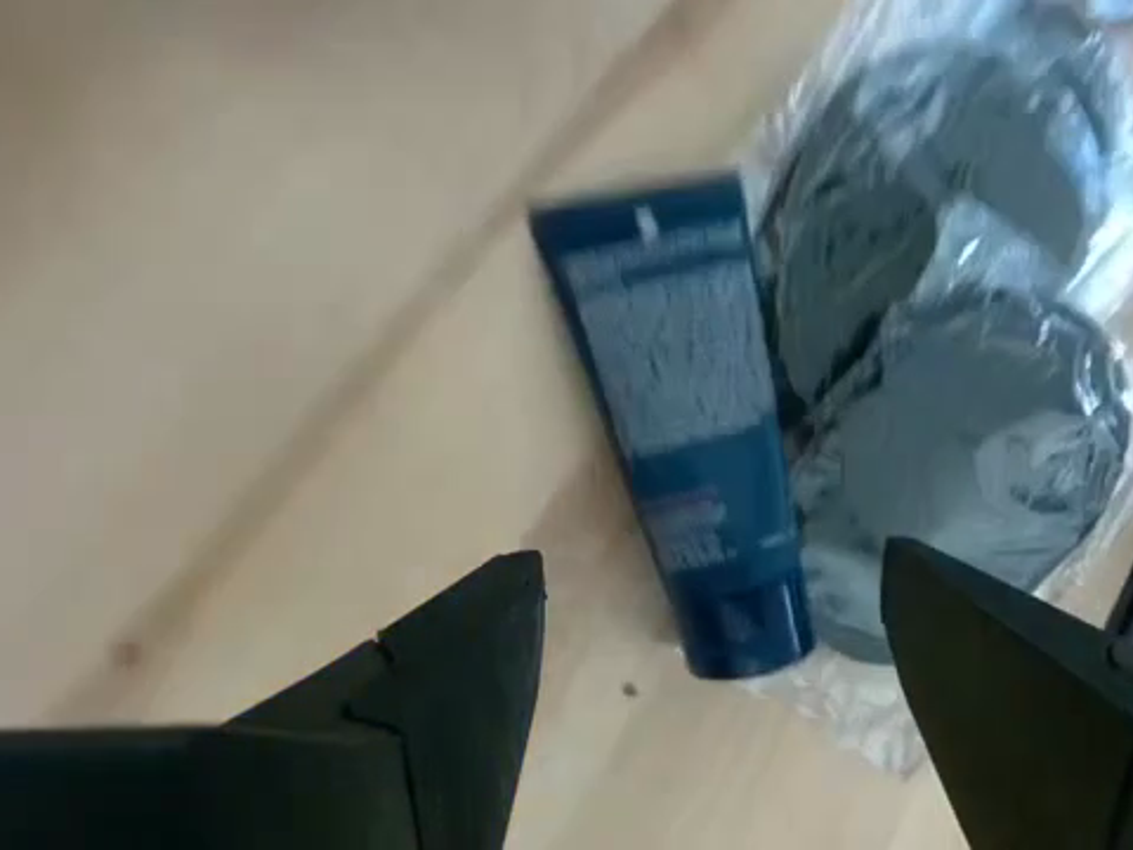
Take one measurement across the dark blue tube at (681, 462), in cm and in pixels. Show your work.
Physical size ≈ 10.0 cm
Edges: (634, 193), (720, 677)
Apparent size = sqrt((720 - 634)^2 + (677 - 193)^2) = 492 px
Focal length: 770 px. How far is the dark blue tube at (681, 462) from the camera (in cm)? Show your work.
Depth = focal length * physical size / apparent size = 770 * 10.0 / 492 = 15.7 cm
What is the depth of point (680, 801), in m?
0.182
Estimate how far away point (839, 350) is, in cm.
16.9
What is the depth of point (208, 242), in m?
0.131
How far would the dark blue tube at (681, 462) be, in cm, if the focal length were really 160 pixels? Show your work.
Depth = focal length * physical size / apparent size = 160 * 10.0 / 492 = 3.3 cm
